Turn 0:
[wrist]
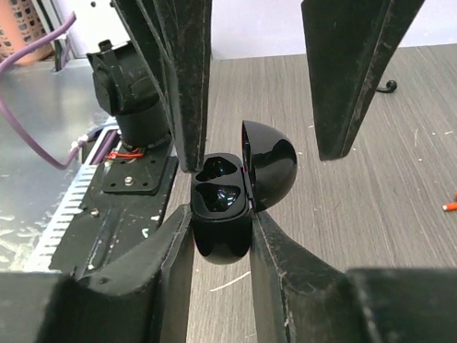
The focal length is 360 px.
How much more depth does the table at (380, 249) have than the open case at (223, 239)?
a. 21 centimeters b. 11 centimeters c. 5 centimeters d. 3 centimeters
a

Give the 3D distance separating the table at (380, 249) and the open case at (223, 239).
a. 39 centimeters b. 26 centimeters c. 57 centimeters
b

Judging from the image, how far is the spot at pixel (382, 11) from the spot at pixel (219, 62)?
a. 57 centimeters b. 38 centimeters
a

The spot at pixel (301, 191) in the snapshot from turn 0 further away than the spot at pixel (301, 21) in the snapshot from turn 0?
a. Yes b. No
b

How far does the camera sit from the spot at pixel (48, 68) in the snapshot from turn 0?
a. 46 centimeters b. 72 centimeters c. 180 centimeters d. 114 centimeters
b

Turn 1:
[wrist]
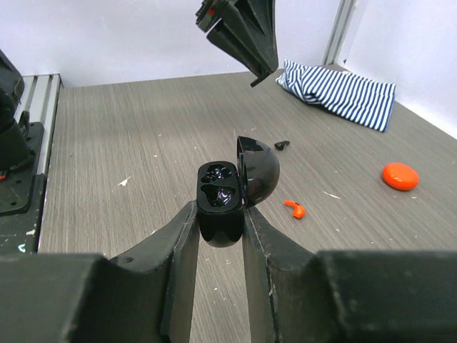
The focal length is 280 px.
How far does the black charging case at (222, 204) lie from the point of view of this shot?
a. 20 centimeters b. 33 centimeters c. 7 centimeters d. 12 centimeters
d

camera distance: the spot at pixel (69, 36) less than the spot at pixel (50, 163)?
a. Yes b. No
b

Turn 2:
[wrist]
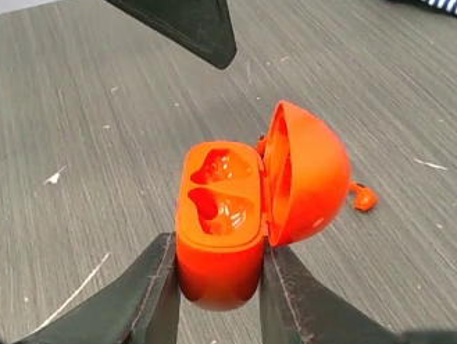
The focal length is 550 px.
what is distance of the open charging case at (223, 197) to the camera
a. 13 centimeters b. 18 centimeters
a

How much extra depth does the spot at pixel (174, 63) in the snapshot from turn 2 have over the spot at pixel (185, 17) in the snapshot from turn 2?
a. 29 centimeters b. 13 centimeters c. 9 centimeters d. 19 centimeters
a

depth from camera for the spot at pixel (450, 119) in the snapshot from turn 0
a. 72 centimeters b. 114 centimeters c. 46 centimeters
c

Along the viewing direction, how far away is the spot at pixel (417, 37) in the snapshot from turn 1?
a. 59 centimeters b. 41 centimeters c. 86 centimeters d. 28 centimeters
a

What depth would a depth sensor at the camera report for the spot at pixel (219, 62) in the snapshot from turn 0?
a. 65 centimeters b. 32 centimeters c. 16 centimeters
a

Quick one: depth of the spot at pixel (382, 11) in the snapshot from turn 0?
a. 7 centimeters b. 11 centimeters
b

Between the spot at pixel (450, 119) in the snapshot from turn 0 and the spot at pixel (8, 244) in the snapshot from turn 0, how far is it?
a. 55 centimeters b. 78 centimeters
a

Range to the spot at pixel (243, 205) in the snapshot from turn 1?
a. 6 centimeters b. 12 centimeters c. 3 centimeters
b

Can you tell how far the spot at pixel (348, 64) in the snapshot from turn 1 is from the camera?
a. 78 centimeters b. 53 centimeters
a

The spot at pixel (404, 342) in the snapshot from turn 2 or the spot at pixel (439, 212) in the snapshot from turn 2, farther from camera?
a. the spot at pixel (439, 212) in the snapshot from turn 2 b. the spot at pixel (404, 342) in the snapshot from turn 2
a

